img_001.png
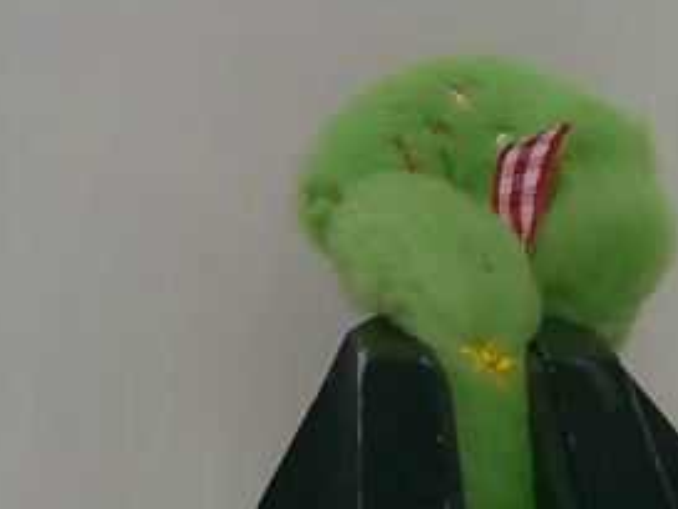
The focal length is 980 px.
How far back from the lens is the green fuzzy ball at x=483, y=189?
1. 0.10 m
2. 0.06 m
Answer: 1
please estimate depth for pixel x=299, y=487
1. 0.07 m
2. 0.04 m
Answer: 1
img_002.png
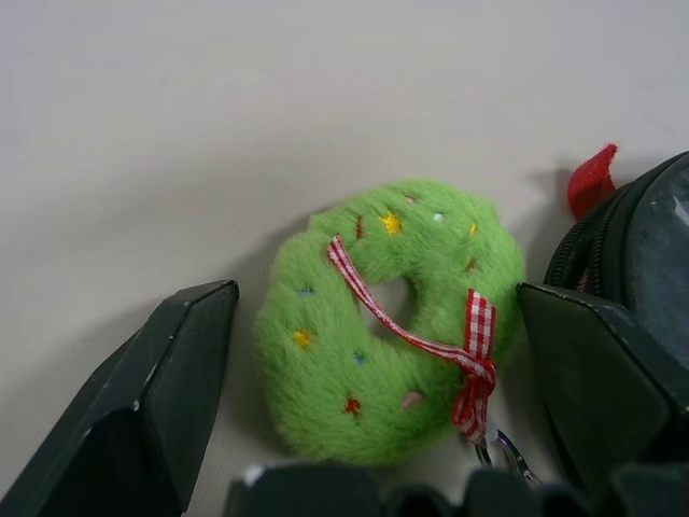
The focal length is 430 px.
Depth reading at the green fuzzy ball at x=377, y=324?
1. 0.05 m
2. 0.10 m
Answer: 2
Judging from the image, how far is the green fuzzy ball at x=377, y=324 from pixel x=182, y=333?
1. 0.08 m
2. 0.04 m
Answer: 2
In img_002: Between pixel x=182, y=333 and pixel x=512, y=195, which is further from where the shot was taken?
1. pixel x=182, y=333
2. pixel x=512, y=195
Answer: 2
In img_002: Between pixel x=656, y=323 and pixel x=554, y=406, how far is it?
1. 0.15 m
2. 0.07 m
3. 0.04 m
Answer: 3
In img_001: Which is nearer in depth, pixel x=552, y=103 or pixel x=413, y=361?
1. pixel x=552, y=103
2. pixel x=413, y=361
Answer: 2
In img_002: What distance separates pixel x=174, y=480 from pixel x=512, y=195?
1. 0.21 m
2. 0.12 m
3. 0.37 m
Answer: 2
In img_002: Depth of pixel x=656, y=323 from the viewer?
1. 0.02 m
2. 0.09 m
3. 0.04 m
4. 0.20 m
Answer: 2
